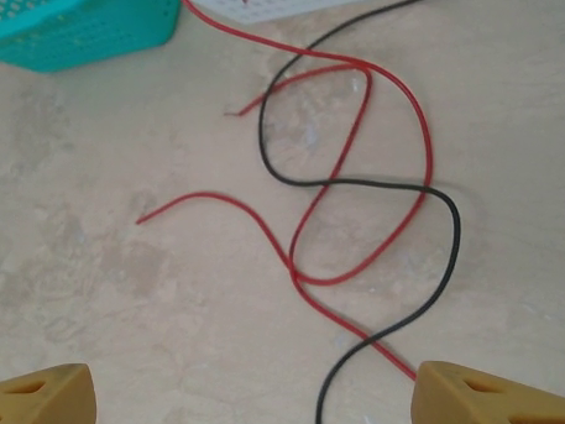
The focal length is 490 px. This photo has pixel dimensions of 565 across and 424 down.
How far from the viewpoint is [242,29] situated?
0.38 metres

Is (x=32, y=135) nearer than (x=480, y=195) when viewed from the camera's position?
No

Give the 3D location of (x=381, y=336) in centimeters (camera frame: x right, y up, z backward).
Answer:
(5.2, -6.6, -26.4)

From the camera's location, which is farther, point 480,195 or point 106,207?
point 106,207

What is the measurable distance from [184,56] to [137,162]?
10.0 centimetres

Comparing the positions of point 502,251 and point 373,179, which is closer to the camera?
point 502,251

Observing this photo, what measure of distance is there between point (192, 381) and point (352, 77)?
0.23 m

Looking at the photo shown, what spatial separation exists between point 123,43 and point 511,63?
31.4 centimetres

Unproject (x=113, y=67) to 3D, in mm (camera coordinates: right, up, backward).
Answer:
(-164, 140, -459)

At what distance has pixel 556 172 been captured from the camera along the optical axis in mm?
248

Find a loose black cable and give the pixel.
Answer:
(455,239)

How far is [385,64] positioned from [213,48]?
0.15 meters

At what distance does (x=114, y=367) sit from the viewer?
351 millimetres

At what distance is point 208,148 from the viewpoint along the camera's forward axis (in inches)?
14.45

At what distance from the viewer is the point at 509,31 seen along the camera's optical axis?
0.28m

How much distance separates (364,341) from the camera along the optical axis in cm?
26.6

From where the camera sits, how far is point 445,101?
0.29 meters

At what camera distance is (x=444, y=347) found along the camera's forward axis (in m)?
0.25
